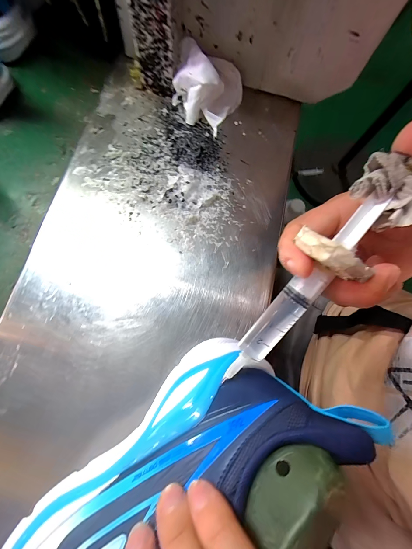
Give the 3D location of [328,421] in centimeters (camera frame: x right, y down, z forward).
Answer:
(6.2, 7.5, 12.5)

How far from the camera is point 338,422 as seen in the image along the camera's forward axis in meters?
0.123

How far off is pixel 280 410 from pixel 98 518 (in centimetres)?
11.1

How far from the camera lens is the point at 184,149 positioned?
0.270m

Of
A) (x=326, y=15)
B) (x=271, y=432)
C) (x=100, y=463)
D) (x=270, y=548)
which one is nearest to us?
(x=270, y=548)

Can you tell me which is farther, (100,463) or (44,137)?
(44,137)

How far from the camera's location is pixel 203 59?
24.9cm

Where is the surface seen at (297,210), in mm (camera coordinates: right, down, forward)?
(299, -208, 801)

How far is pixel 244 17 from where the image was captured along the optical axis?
0.790 ft

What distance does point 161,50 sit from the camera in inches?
9.79

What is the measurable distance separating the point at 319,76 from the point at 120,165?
0.247m

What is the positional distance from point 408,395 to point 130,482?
0.226 metres

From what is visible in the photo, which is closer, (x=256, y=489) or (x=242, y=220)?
(x=256, y=489)

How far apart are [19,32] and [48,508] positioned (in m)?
0.471

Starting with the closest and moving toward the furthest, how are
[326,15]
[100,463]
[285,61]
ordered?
1. [100,463]
2. [326,15]
3. [285,61]

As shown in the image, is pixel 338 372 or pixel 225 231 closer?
pixel 225 231

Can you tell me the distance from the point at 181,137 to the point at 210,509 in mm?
303

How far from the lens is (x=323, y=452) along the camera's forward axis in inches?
4.65

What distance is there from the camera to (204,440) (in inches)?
5.21

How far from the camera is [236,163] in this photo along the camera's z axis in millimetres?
279

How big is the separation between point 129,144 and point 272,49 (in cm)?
18.2

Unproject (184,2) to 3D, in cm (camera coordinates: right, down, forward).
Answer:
(-2.1, -26.6, 24.0)

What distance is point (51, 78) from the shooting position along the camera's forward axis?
1.050 ft
